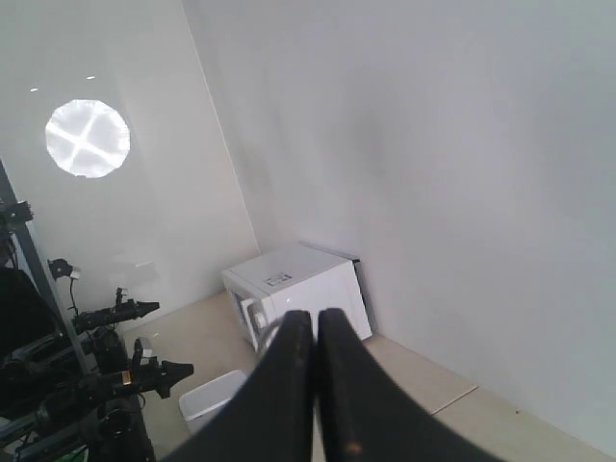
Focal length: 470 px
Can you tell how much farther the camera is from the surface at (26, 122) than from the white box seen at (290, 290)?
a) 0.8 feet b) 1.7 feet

b)

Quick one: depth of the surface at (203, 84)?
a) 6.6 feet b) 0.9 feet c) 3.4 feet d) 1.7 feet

a)

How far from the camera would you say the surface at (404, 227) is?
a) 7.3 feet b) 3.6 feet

b)

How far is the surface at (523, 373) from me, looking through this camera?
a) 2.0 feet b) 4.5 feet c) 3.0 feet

c)

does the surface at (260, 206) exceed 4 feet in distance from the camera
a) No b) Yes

b)

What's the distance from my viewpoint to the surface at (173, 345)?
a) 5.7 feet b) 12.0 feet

a)

